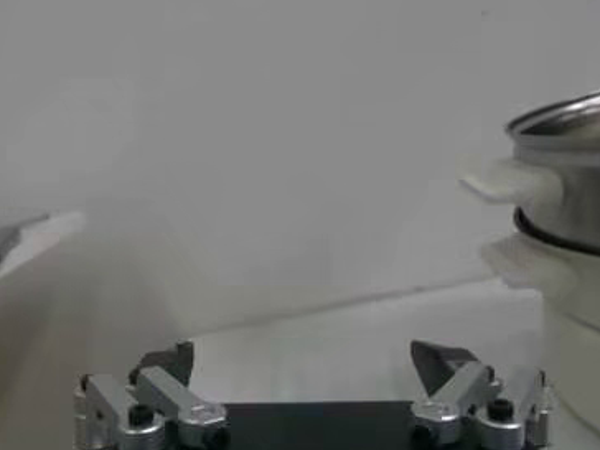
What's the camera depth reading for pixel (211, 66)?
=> 67.5 centimeters, roughly.
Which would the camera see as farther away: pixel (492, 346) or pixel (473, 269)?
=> Pixel (473, 269), by depth.
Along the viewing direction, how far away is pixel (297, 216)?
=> It's 71.3 centimeters away.
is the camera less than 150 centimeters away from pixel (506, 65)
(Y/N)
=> Y
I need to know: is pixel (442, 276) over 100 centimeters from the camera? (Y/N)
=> N
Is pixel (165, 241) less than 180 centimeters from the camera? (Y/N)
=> Y
